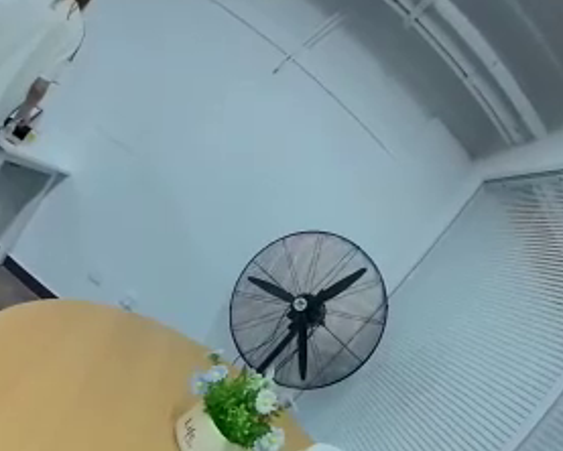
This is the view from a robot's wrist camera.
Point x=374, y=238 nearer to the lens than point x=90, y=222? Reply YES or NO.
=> NO
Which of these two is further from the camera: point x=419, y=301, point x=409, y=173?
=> point x=409, y=173
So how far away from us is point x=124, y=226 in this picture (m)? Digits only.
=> 1.66
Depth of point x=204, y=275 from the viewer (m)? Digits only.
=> 1.71
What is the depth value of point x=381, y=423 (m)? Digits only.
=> 0.94
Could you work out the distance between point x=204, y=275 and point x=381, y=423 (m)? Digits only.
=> 1.21
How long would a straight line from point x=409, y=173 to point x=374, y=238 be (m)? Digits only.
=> 0.48
